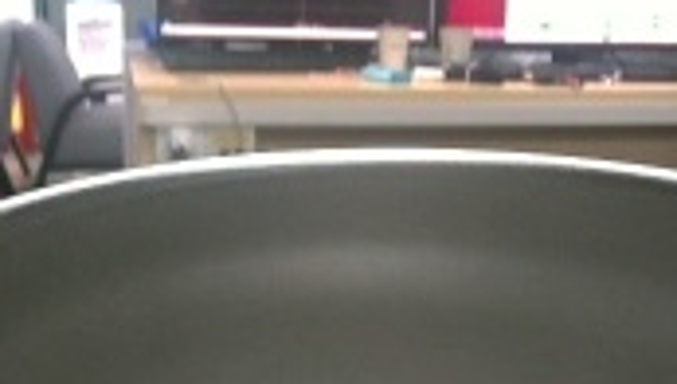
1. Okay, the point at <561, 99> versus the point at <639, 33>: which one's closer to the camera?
The nearer one is the point at <561, 99>.
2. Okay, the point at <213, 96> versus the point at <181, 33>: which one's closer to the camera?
The nearer one is the point at <213, 96>.
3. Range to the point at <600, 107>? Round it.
I'd estimate 5 feet.
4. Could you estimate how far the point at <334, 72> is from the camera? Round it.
The depth is 6 feet.
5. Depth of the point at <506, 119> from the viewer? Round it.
Maybe 5 feet.
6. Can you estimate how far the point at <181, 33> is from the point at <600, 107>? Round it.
My estimate is 3 feet.
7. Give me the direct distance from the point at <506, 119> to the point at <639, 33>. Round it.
~2 feet
